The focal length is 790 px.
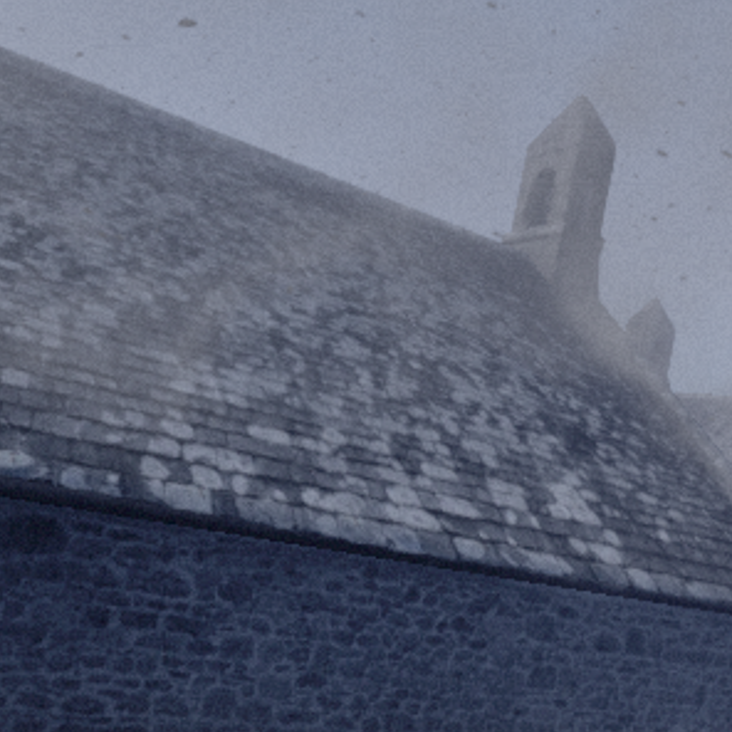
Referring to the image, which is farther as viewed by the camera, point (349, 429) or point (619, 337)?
point (619, 337)

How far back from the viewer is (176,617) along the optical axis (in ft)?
25.6

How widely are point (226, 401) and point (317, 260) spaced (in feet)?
14.7

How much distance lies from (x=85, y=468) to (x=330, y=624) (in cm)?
330

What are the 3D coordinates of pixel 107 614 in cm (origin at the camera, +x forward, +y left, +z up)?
(742, 253, -242)

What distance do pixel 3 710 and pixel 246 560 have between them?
8.84 ft

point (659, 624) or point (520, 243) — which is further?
point (520, 243)

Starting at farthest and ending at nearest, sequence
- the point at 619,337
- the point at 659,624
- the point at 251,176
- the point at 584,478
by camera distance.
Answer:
the point at 619,337 → the point at 251,176 → the point at 584,478 → the point at 659,624

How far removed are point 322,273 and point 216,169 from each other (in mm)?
2941

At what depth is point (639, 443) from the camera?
575 inches

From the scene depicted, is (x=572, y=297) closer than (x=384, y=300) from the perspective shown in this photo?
No

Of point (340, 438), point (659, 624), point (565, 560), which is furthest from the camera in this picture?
point (659, 624)

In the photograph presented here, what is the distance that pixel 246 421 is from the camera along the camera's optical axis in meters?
9.15

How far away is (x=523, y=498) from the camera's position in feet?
37.0

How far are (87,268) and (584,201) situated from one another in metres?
13.1

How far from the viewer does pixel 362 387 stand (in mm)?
11052

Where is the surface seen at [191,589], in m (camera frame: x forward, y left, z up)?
(7.90, 1.80, -2.28)

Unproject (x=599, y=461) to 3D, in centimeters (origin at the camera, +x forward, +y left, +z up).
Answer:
(1332, -364, -153)

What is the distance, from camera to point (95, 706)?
738 centimetres

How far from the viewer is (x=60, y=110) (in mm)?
12445

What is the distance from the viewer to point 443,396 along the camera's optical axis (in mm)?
12087

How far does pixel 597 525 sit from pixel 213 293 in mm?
6361

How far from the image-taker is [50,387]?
782cm
